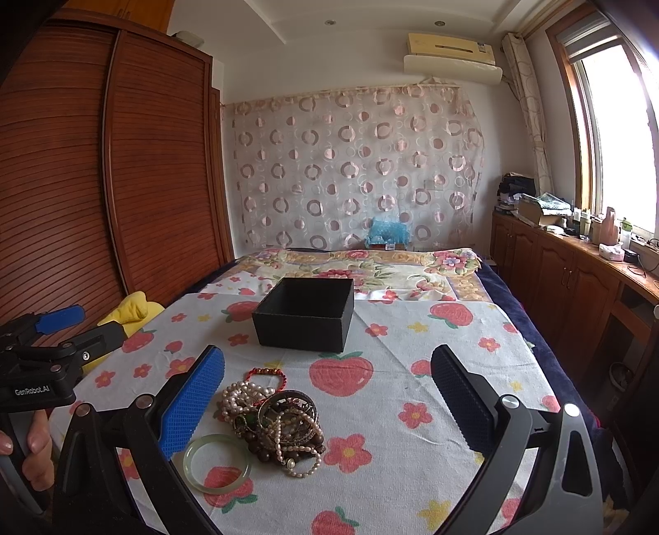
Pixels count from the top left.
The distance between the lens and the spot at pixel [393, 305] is 44.4 centimetres.
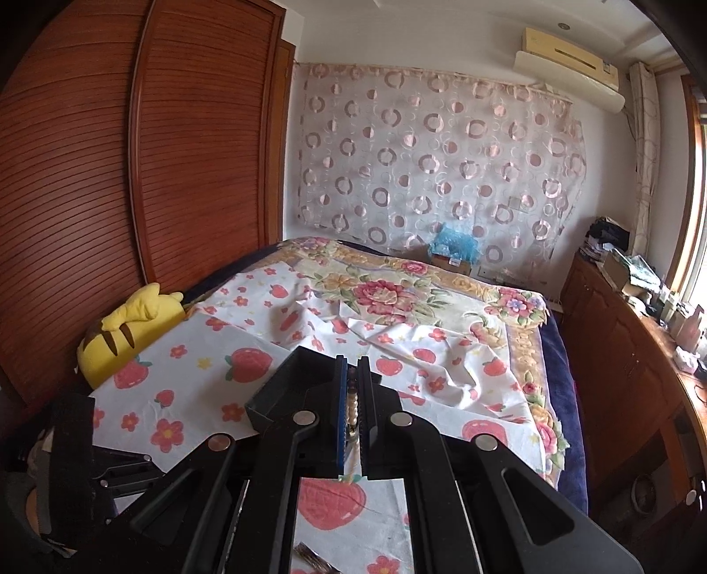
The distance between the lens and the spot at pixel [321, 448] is 7.1 centimetres.
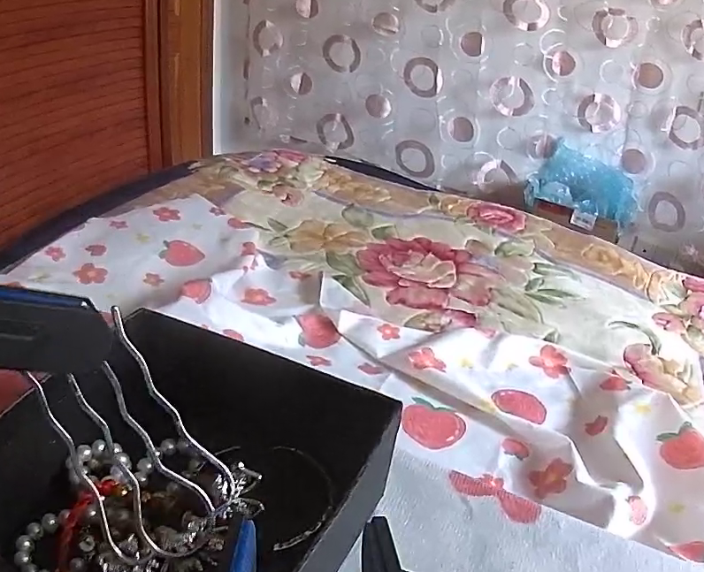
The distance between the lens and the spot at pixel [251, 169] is 130.0 centimetres.
